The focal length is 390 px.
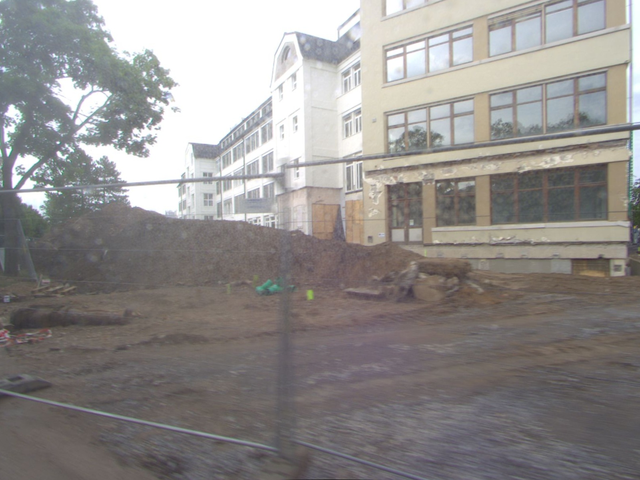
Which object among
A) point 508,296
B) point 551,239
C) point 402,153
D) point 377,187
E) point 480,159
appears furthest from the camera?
point 377,187

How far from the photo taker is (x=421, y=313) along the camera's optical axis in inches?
313

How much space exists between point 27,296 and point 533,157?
69.6ft

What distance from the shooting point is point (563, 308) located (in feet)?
27.8

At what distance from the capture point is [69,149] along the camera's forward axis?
53.4 feet

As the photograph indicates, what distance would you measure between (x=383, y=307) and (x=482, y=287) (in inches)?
134

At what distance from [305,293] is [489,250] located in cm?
1339

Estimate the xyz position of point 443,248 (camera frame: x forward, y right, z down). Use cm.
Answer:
(2189, 693, 44)

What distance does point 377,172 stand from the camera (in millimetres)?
24014

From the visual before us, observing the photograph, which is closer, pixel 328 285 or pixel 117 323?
pixel 117 323

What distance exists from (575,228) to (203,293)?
17.2 metres

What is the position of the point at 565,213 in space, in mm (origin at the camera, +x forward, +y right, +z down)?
(18887, 11945, -1267)

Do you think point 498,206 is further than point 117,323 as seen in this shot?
Yes

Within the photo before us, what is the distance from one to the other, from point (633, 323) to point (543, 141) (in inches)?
279

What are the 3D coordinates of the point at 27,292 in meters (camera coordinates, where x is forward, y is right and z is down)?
(11.76, -8.62, 1.48)

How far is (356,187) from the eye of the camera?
114 feet

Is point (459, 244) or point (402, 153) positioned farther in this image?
point (459, 244)

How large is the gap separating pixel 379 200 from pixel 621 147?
470 inches

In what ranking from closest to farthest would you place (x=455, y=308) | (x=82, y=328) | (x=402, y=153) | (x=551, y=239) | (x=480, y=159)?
(x=402, y=153), (x=82, y=328), (x=455, y=308), (x=551, y=239), (x=480, y=159)

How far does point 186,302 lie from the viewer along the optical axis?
9.82 m

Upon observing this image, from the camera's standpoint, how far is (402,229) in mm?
23436

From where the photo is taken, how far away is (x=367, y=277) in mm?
12516

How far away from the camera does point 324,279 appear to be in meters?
13.0
